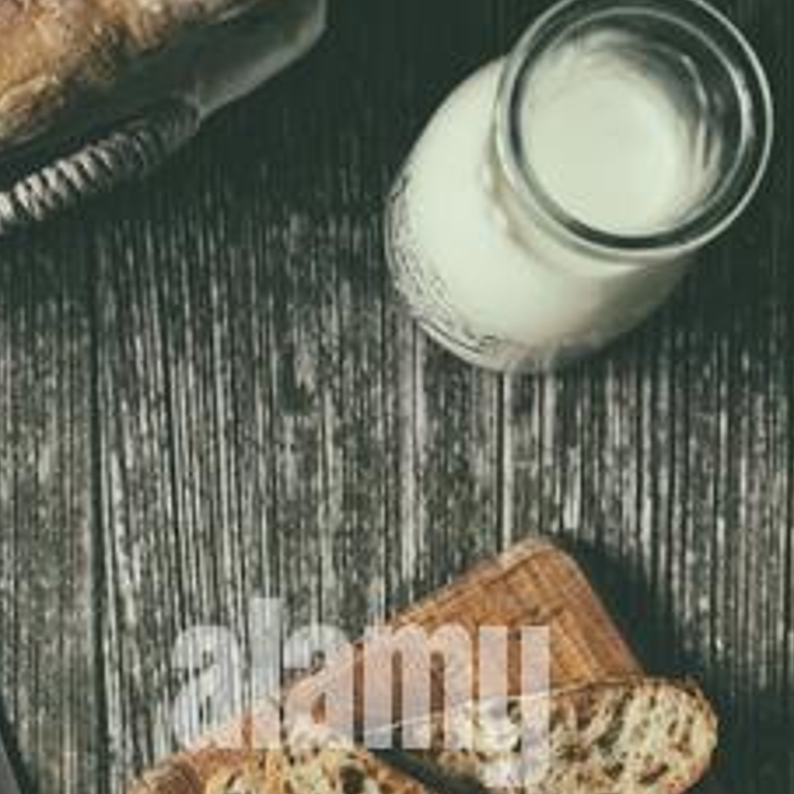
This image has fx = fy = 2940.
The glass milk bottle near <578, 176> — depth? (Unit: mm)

It's about 798 millimetres away.

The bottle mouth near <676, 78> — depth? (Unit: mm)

It's about 799 millimetres away.

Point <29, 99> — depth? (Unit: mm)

It's about 785 millimetres away.

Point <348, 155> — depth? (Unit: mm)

It's about 872 millimetres away.

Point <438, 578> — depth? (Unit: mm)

It's about 884 millimetres away.

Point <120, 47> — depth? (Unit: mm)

It's about 785 millimetres away.

